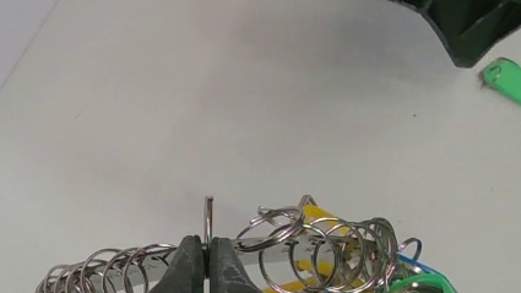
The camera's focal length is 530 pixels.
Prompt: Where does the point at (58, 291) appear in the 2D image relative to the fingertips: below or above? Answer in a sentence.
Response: The point at (58, 291) appears below the fingertips in the 2D image.

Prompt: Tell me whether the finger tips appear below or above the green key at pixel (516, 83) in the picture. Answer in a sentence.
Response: In the picture, the finger tips are below the green key at pixel (516, 83).

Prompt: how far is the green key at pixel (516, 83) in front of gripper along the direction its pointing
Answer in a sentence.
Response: For the fingertips to be even with the green key at pixel (516, 83), the arm must advance 20.4 centimetres.

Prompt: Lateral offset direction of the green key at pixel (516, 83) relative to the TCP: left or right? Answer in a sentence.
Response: The lateral correction needed for the green key at pixel (516, 83) is to the right.

